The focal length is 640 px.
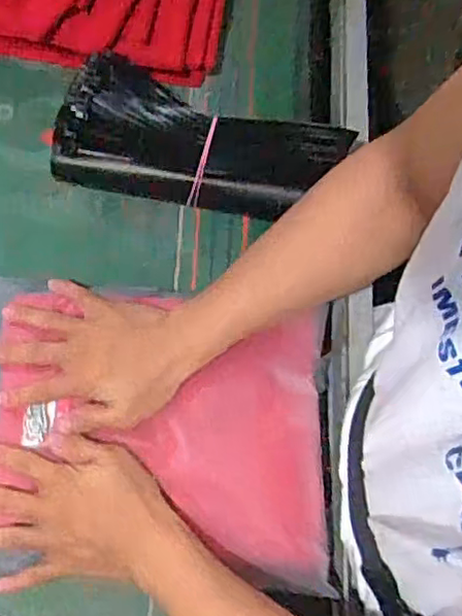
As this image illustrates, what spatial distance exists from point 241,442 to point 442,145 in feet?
0.89

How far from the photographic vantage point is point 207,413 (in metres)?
0.54

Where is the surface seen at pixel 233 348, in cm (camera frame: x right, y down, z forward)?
(0.0, 3.3, 54.3)

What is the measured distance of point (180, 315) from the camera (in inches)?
21.68

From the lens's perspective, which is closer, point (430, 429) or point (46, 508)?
point (430, 429)

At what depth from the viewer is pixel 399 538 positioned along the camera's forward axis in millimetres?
416

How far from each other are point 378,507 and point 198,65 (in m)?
0.45

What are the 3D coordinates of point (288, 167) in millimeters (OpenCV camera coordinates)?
(50, -129, 593)

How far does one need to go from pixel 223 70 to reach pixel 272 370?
1.070 feet

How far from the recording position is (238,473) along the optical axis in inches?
21.02

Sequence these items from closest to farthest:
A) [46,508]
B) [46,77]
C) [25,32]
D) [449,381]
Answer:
[449,381], [46,508], [25,32], [46,77]

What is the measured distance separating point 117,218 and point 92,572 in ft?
1.08

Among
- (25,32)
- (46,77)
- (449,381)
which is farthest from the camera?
(46,77)

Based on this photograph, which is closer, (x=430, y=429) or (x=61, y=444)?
(x=430, y=429)

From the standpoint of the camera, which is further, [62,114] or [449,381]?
[62,114]

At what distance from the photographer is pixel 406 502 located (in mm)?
404

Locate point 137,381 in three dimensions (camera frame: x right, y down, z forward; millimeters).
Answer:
(-80, 62, 542)

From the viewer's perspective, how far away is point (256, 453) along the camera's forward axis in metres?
0.54

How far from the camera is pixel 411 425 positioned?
40.2 cm

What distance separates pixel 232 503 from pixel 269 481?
3.4 cm

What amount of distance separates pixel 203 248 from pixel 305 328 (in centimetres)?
14.7

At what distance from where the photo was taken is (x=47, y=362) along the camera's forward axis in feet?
1.80

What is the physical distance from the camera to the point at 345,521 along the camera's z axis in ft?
1.76
